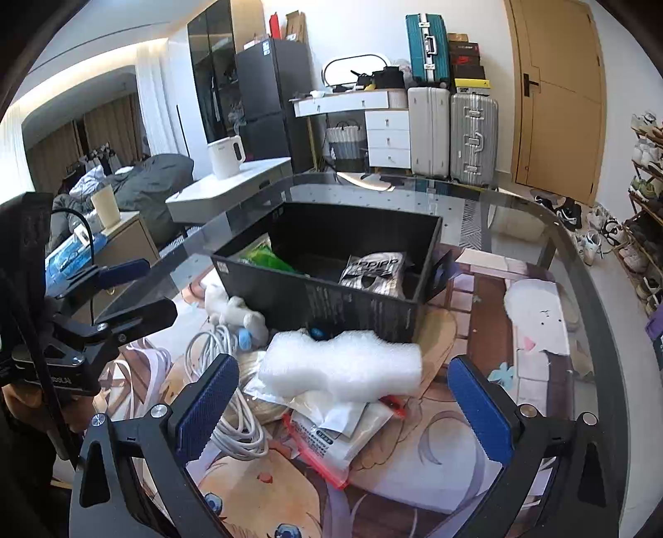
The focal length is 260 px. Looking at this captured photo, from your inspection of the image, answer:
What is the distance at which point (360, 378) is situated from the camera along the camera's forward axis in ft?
0.421

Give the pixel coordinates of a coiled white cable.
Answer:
[240,422]

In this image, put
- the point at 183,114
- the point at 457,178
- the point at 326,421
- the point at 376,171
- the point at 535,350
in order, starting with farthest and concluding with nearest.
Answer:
the point at 183,114 > the point at 376,171 > the point at 457,178 > the point at 535,350 > the point at 326,421

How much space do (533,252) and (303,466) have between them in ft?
1.268

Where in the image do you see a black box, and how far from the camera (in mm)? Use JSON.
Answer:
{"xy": [364, 306], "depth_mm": 152}

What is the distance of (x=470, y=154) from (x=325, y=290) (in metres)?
1.834

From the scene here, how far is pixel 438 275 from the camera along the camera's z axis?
7.13 inches

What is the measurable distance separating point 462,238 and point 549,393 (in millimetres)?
249

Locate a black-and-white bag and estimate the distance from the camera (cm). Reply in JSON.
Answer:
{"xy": [375, 269], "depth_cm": 23.0}

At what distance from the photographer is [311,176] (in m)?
0.647

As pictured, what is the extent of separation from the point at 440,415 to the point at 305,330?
11.9cm

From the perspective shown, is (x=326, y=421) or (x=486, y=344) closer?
(x=326, y=421)

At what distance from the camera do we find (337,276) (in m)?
0.273

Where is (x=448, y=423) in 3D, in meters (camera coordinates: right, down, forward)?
(0.072, 0.094, 0.146)

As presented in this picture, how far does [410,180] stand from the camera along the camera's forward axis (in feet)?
1.795

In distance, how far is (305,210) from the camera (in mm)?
268

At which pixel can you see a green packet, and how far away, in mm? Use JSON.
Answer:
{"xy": [265, 255], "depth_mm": 237}

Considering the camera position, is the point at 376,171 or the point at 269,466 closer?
the point at 269,466

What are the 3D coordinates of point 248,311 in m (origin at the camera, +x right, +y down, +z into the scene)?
(-0.078, 0.020, 0.198)

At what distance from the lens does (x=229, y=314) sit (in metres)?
0.199

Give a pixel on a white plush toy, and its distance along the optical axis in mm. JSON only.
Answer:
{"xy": [232, 311], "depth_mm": 200}

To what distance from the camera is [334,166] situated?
2.172m

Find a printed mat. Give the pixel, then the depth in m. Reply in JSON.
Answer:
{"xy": [534, 352], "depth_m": 0.173}
